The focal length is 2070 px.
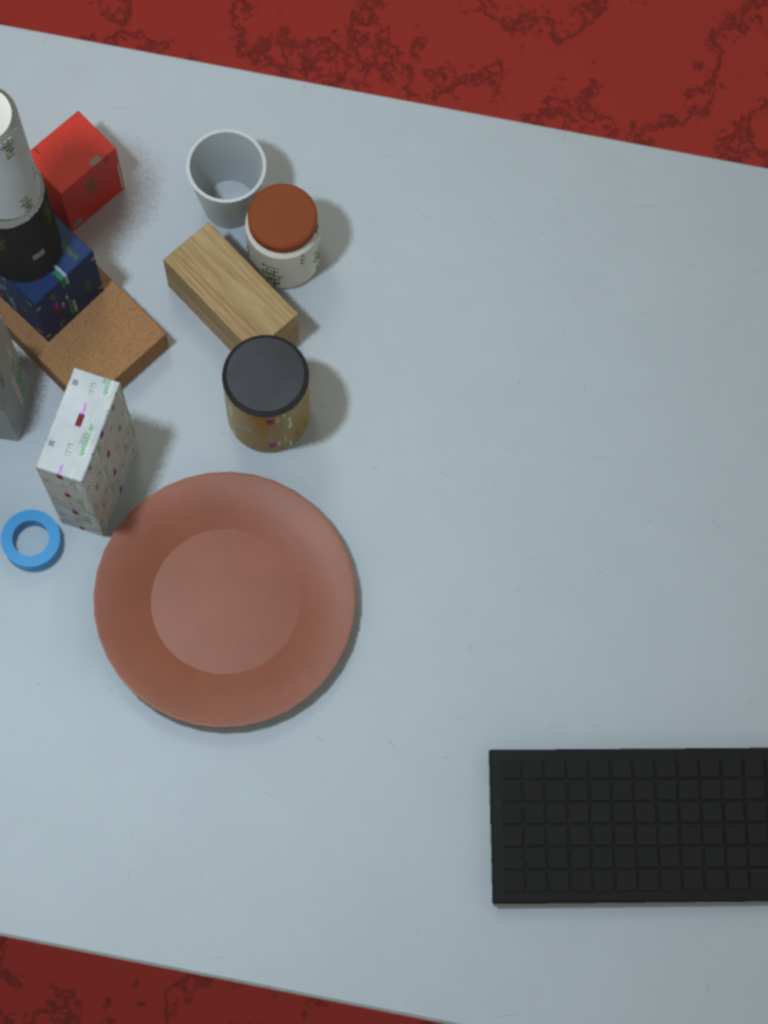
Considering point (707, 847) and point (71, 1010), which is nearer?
point (707, 847)

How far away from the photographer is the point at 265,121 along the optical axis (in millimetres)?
1936

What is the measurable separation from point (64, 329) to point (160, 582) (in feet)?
0.794

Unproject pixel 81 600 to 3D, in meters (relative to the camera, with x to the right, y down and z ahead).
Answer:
(-0.265, 0.078, 1.811)

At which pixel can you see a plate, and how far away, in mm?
(224, 599), 1811 mm

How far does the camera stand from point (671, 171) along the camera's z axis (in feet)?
6.348

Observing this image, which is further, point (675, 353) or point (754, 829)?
point (675, 353)

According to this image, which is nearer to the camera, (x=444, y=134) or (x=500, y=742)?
(x=500, y=742)

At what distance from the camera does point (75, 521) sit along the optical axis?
1805 millimetres

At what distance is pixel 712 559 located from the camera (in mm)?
1837

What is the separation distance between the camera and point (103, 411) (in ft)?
5.493

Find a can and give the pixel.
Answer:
(266,393)

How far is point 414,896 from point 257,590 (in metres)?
0.298

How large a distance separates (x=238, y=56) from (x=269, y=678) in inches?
48.68

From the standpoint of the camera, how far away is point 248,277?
71.89 inches

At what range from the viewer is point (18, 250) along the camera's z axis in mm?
1681

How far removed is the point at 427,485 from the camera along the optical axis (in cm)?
184.7

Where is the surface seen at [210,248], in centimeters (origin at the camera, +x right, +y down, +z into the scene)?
(-15.4, -23.4, 183.2)

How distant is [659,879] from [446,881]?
7.09 inches
